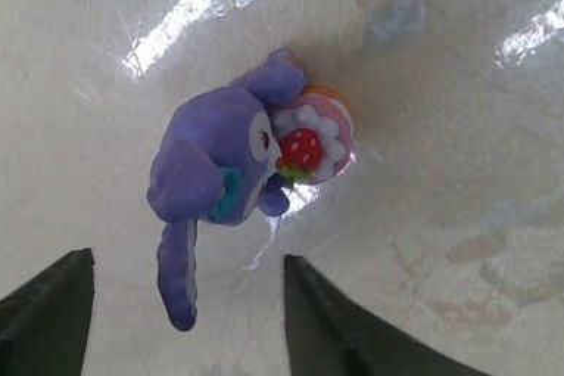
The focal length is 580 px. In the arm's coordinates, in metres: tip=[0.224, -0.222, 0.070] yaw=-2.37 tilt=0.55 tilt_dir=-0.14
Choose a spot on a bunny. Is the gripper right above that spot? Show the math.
Bunny: pixel (214, 171)
Spot straight below the gripper: (251, 176)
Gap right in the picture ≈ 0.016 m, after correcting for the viewing angle (in raw pixels, the point is left of the landing spot)
Gap up in the picture ≈ 0.038 m
Picture right, in the arm's axes = (cos(yaw), sin(yaw)) = (cos(-2.37), sin(-2.37)) = (-0.717, -0.697)
Picture up, in the arm's axes = (-sin(yaw), cos(yaw)) = (0.697, -0.717)
Move = gap right × picture right + gap up × picture up = 0.016 × (-0.717, -0.697) + 0.038 × (0.697, -0.717) = (0.015, -0.038) m
New position = tip + move = (0.224, -0.222) + (0.015, -0.038) = (0.239, -0.260) m
Length of the move = √(0.015² + (-0.038)²) = 0.041 m
Lined up (within 0.02 m)? 0.041 ≥ 0.02, so no
